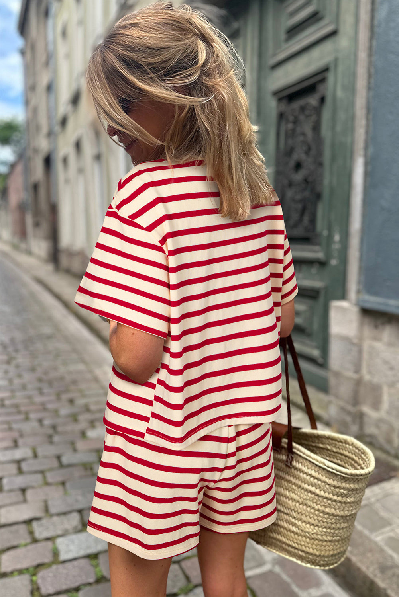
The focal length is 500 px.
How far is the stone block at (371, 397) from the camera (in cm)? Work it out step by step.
Opposite edges: (370, 380), (370, 407)
Actual span ≈ 18.1 cm
Apparent span = 407 − 380 = 27 px
Depth = focal length × actual span ÷ apparent span = 500 × 18.1 ÷ 27 = 335.2 cm
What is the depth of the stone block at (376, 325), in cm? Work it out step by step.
Opposite edges: (362, 325), (396, 325)
Actual span ≈ 21.6 cm
Apparent span = 396 − 362 = 34 px
Depth = focal length × actual span ÷ apparent span = 500 × 21.6 ÷ 34 = 317.6 cm
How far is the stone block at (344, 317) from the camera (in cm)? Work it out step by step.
Opposite edges: (344, 300), (344, 337)
Actual span ≈ 25.2 cm
Apparent span = 337 − 300 = 37 px
Depth = focal length × actual span ÷ apparent span = 500 × 25.2 ÷ 37 = 340.5 cm
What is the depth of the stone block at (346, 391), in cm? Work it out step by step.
Opposite edges: (329, 371), (357, 405)
Actual span ≈ 30.6 cm
Apparent span = √((357 − 329)² + (405 − 371)²) = 44 px
Depth = focal length × actual span ÷ apparent span = 500 × 30.6 ÷ 44 = 347.7 cm
